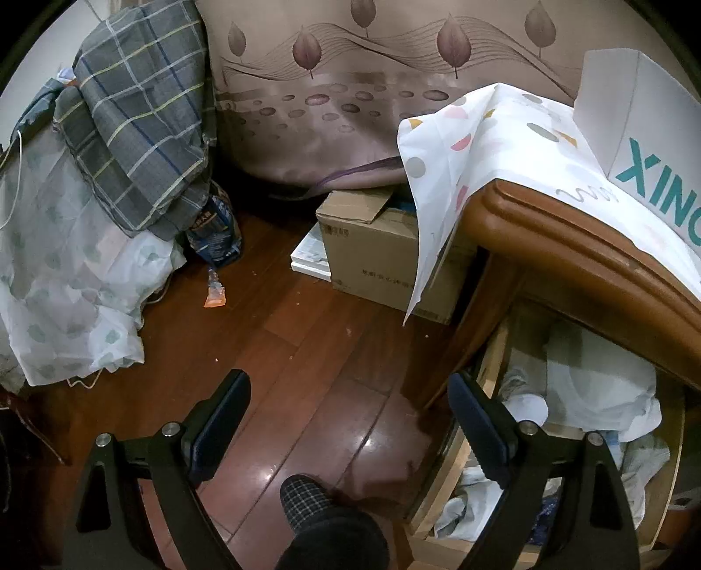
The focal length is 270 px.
The wooden floor @ (x=281, y=333) from the drawer @ (x=456, y=465), distance in millimeters?
Answer: 529
Estimate the distance from the camera to the wooden floor @ (x=281, y=333). Answer in millimeters.
Answer: 635
i need the depth for pixel (x=310, y=290)
Answer in millimeters.
Answer: 702
the depth at pixel (x=523, y=214) in millimeters?
Answer: 102
